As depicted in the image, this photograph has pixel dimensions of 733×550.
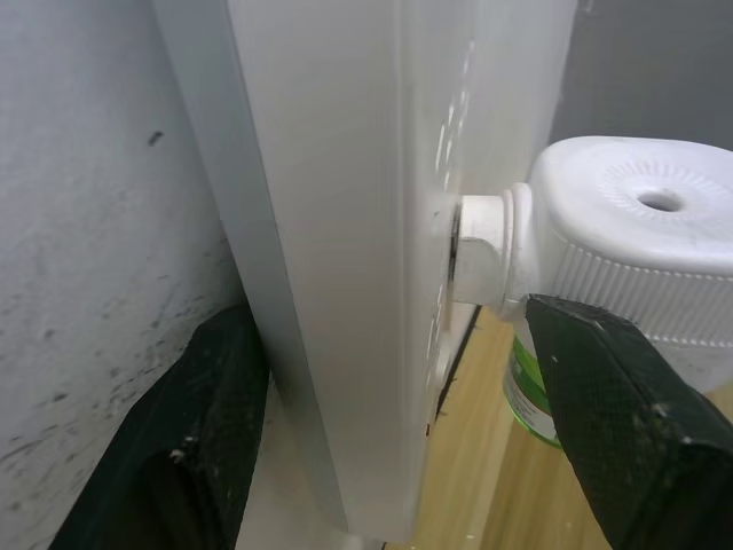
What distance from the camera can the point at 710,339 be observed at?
0.304 ft

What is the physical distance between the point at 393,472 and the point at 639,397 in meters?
0.060

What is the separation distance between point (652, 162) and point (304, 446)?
0.109 meters

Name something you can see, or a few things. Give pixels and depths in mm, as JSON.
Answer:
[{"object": "white power strip", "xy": [345, 253], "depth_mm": 65}]

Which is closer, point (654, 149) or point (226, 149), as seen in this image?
point (226, 149)

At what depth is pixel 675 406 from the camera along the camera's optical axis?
0.195 ft

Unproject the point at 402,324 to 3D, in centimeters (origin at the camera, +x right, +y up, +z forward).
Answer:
(0.6, -0.8, 7.2)

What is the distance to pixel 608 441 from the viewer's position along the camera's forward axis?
2.65 inches

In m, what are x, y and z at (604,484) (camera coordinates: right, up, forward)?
(0.037, -0.032, 0.068)

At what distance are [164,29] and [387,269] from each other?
1.69 inches

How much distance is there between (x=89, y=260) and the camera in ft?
0.210

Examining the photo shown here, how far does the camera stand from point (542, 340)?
0.090 meters

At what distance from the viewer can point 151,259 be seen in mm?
72

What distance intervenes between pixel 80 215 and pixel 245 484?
48 millimetres

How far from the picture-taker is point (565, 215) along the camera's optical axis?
0.093 m

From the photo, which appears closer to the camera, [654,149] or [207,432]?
[207,432]

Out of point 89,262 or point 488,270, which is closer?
point 89,262

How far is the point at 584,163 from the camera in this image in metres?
0.111
